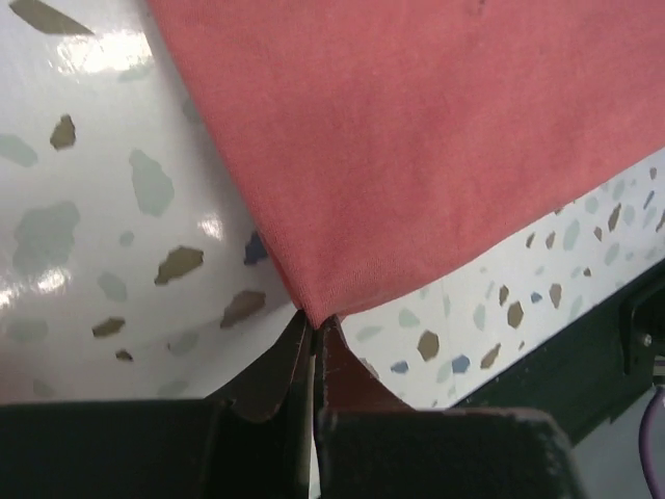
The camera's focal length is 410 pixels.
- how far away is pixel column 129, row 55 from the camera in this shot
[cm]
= 12.4
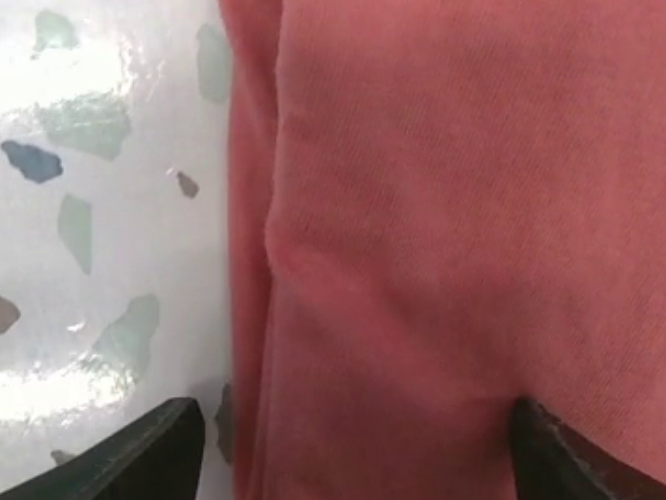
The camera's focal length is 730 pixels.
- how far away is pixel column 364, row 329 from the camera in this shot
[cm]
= 13.1
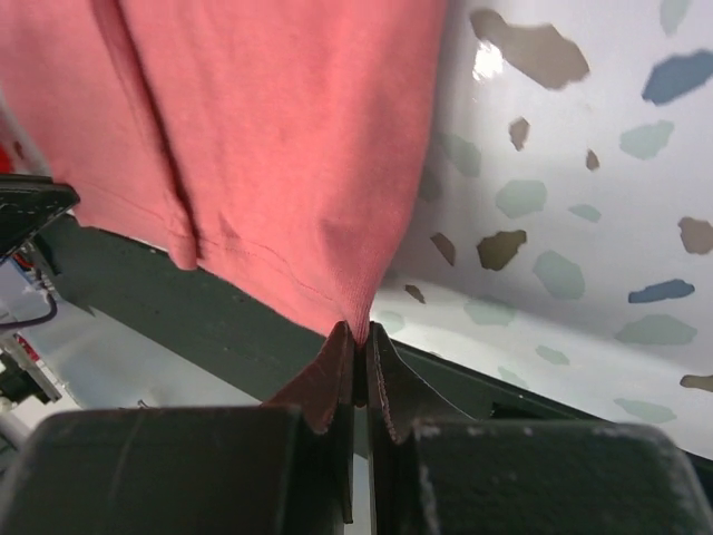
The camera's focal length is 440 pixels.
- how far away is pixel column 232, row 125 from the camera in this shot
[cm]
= 17.0
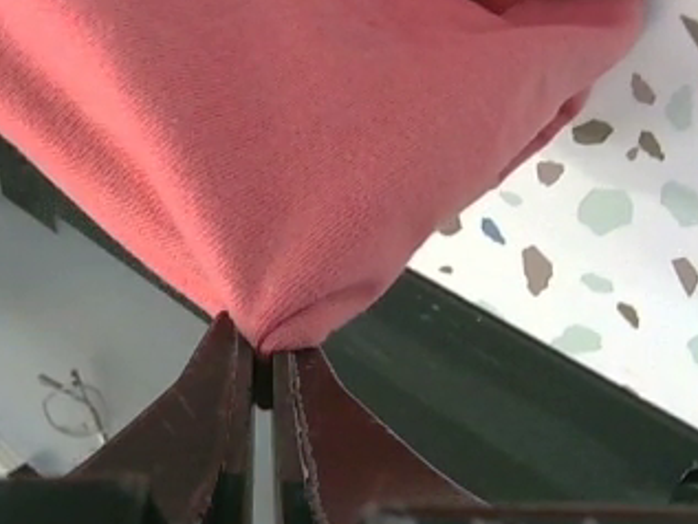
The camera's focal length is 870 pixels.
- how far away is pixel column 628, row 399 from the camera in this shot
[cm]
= 32.6
